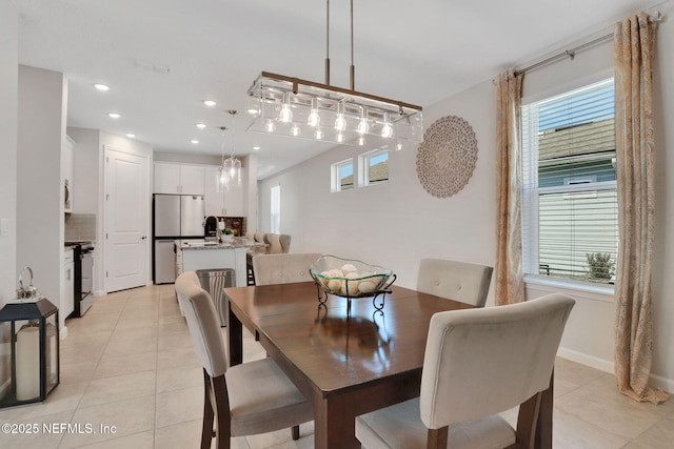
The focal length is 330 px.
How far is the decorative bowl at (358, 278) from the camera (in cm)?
150.9
